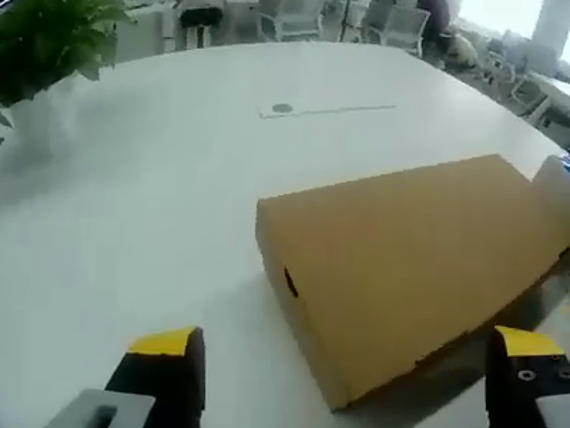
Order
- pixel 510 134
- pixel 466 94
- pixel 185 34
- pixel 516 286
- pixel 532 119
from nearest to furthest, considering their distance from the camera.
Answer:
pixel 516 286 → pixel 510 134 → pixel 466 94 → pixel 532 119 → pixel 185 34

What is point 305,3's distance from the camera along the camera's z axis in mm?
2217

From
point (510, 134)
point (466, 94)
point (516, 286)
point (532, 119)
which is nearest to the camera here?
point (516, 286)

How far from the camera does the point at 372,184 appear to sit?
24.6cm

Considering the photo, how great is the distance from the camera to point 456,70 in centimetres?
299.5

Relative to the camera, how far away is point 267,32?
255.0 cm

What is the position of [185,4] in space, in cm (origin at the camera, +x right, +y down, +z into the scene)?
(-92.4, -170.8, 199.9)

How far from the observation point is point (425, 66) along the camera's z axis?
0.913m

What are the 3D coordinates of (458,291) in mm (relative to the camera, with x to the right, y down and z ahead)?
(111, 53, 170)

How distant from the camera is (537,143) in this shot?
21.56 inches

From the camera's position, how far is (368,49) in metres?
1.007

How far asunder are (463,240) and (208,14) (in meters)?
2.702

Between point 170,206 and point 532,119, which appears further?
point 532,119

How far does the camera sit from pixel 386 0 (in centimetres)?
240.6

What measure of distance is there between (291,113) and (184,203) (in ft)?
0.934

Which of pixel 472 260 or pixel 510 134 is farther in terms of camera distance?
pixel 510 134

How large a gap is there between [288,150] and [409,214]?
265mm

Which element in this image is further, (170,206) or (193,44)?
(193,44)

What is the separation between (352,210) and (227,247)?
0.151 metres

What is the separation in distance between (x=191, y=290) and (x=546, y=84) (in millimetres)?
2360

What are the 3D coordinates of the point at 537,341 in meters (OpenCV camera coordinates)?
(0.088, 0.049, 0.073)

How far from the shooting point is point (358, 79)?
71.1cm

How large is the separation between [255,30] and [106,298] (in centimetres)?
309.2
